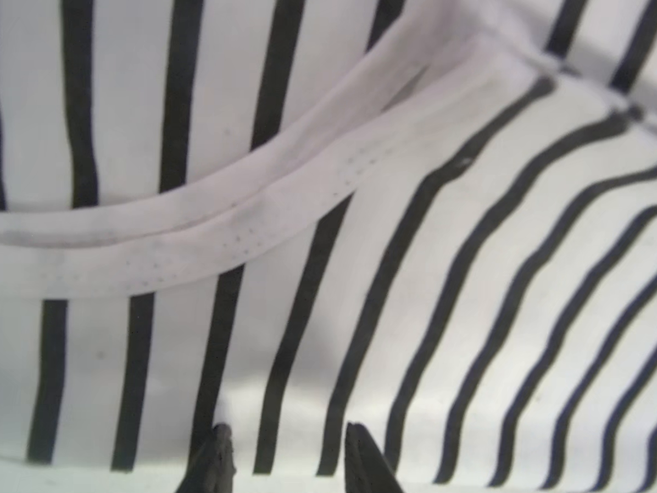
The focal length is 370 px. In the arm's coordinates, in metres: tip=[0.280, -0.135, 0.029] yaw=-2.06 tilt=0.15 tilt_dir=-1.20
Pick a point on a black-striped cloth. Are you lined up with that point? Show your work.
Black-striped cloth: pixel (337, 215)
Going straight down, the gripper lands at: (285, 408)
Gap right in the image ≈ 0.013 m
Gap up in the image ≈ 0.054 m
Image right, in the arm's axes = (cos(yaw), sin(yaw)) = (cos(-2.06), sin(-2.06)) = (-0.470, -0.883)
Image up, in the arm's axes = (-sin(yaw), cos(yaw)) = (0.883, -0.470)
Move = gap right × image right + gap up × image up = 0.013 × (-0.470, -0.883) + 0.054 × (0.883, -0.470) = (0.042, -0.037) m
Goal = tip + move = (0.280, -0.135) + (0.042, -0.037) = (0.322, -0.172) m
Length of the move = √(0.042² + (-0.037)²) = 0.056 m
Lined up (within 0.02 m)? 0.056 ≥ 0.02, so no
